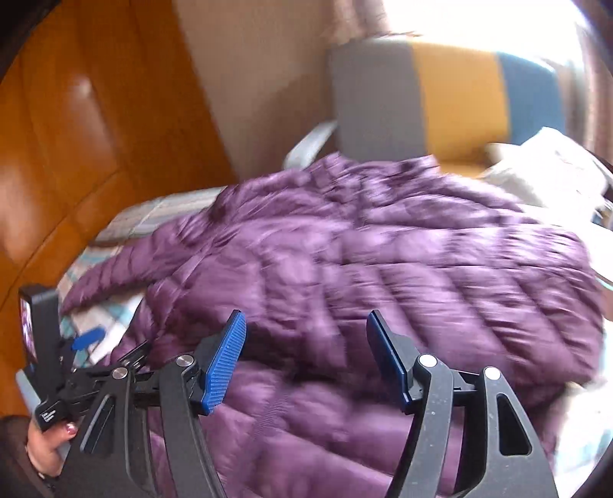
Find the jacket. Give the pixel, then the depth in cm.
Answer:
(383, 268), 19.9 cm

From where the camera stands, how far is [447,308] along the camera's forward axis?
6.07 inches

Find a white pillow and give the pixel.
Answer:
(548,165)

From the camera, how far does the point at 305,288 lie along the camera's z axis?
202mm

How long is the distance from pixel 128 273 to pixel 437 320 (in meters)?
0.389

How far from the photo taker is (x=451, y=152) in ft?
2.474

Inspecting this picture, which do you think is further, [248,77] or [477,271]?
[248,77]

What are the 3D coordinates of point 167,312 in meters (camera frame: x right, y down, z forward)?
(-0.142, 0.058, 0.208)

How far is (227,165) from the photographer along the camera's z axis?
161.9 cm

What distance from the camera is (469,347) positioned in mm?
128

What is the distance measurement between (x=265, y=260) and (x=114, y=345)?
9.00 inches

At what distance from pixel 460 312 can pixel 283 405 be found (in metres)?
0.143

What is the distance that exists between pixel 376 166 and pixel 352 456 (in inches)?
14.15

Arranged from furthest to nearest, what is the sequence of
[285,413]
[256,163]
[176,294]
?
[256,163] → [176,294] → [285,413]

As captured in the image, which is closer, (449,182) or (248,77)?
(449,182)

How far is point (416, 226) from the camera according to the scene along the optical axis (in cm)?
22.9

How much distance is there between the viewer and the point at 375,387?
131mm

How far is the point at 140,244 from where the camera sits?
12.77 inches

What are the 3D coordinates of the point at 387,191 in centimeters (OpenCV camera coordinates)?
(10.2, -8.2, 27.9)
